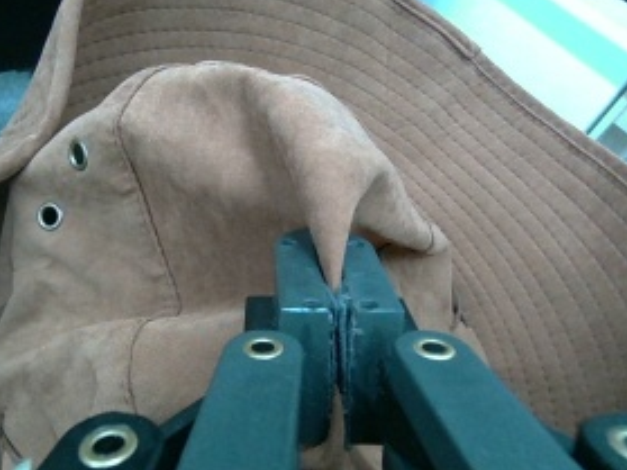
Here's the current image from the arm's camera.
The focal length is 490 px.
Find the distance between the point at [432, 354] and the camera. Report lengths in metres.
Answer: 0.075 metres, roughly.
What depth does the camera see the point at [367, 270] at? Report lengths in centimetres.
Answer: The camera is 9.6 centimetres from the point at [367, 270].
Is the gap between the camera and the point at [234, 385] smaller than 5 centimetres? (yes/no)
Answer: no
